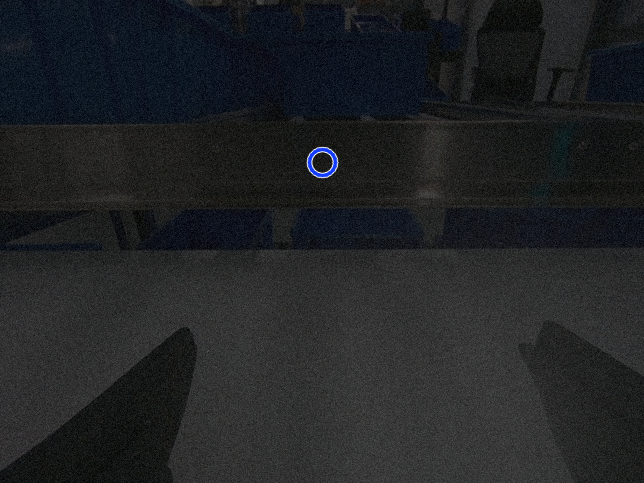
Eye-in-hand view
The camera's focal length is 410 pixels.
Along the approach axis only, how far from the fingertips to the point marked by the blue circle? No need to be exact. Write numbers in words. Fifteen inches.
